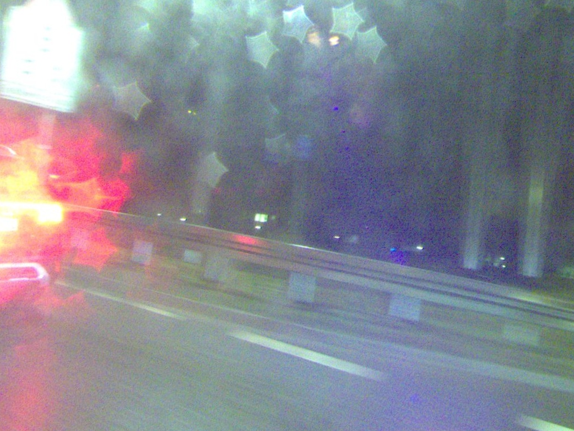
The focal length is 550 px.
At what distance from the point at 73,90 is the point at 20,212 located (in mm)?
6970

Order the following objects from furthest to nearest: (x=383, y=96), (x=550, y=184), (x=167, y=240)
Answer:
1. (x=383, y=96)
2. (x=550, y=184)
3. (x=167, y=240)

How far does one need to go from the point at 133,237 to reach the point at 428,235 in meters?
4.01

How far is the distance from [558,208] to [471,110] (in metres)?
37.6

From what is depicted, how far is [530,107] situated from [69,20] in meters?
13.8

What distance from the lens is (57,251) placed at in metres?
4.98

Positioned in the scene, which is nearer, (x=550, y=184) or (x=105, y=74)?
(x=105, y=74)

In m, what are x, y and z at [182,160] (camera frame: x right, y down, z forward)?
(-9.75, -5.04, 54.16)

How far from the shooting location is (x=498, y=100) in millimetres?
17339

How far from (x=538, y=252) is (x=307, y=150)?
8876mm

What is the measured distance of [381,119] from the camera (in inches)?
2952

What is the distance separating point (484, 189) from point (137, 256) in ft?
38.9

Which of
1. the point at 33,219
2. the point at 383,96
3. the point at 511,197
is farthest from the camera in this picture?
the point at 383,96

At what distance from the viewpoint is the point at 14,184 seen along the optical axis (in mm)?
4791

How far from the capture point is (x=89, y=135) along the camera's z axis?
1142cm

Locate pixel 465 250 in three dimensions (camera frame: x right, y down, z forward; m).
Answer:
(5.76, 1.09, 17.15)

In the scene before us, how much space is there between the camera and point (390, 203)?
171 feet

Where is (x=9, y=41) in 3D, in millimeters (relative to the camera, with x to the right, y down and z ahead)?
(-4900, -3001, 10422)

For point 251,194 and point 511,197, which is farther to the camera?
point 251,194

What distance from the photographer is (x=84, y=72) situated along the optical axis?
11227mm

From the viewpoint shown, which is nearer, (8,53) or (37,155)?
(37,155)

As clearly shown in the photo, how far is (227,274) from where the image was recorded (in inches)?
342

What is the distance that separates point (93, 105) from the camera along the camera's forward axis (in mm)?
11193
